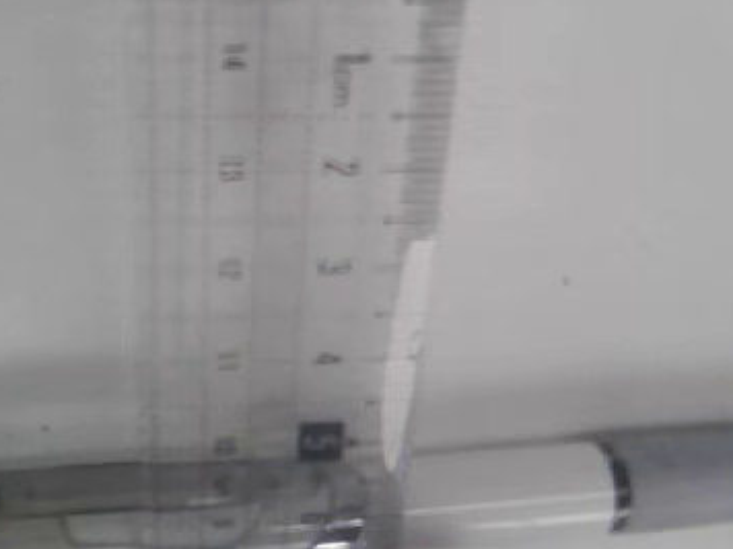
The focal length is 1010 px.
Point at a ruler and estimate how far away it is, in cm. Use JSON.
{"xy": [297, 58], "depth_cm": 10.4}
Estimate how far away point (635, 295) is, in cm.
11.8
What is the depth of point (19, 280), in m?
0.110
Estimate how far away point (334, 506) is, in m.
0.114
